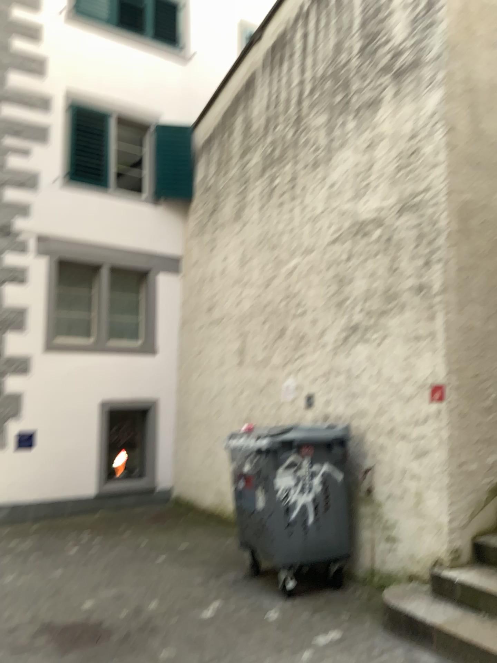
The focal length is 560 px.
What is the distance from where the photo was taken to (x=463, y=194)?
4.21m

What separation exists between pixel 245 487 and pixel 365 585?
124 cm

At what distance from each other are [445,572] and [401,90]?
12.4 ft

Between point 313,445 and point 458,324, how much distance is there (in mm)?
1490

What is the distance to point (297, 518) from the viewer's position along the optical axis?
4.41m

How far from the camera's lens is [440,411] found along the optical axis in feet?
13.2

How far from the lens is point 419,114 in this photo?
450 cm

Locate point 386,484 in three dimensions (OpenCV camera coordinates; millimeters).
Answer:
(1078, 1225, 4406)

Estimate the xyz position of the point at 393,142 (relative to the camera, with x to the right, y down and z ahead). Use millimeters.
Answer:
(1228, -1596, 4746)

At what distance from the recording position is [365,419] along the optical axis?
4734 millimetres

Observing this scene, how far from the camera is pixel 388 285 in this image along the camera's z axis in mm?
4570

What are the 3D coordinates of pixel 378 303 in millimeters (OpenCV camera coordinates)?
(1081, -224, 4684)

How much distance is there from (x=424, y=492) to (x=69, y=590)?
3.14 meters

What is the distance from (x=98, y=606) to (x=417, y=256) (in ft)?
12.3

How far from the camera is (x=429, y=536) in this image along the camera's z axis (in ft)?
13.0

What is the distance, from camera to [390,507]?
432cm

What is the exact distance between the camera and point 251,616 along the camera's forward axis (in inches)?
159
